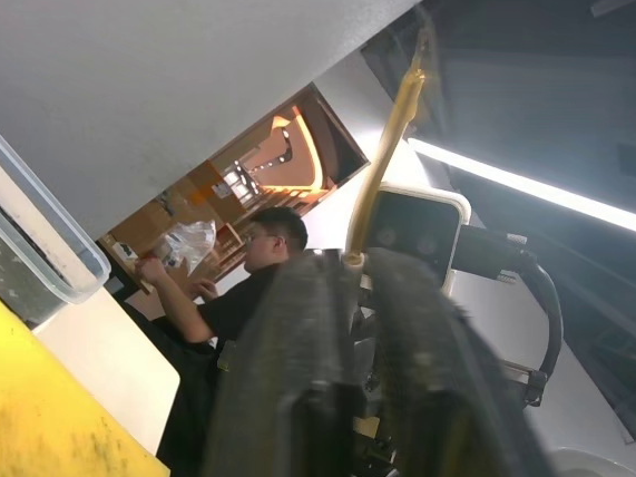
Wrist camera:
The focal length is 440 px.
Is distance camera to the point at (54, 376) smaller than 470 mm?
Yes.

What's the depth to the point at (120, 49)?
690 mm.

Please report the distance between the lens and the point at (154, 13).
680 mm.

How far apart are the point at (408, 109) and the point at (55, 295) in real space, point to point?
329 mm.

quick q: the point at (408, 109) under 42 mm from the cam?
No.

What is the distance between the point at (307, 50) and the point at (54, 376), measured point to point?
913 mm.

